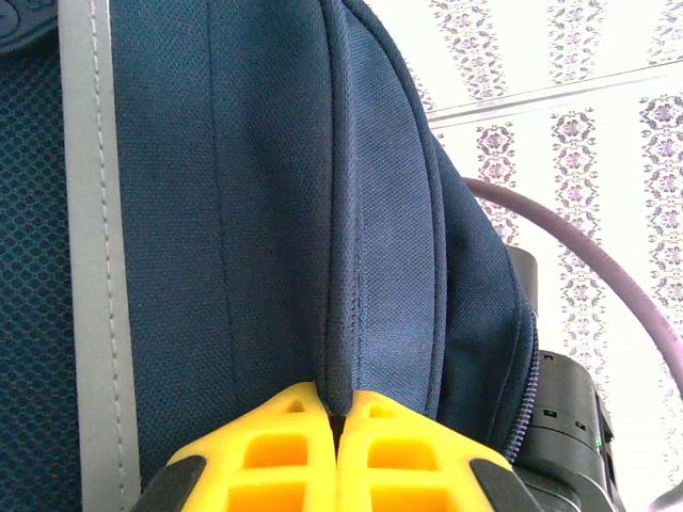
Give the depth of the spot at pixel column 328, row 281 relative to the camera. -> 8.9 centimeters
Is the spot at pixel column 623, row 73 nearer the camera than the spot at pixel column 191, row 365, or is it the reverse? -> the spot at pixel column 191, row 365
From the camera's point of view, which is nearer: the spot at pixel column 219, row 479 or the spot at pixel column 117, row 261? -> the spot at pixel column 219, row 479
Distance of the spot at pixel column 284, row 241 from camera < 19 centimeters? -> yes
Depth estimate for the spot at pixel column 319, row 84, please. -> 9.3 centimeters
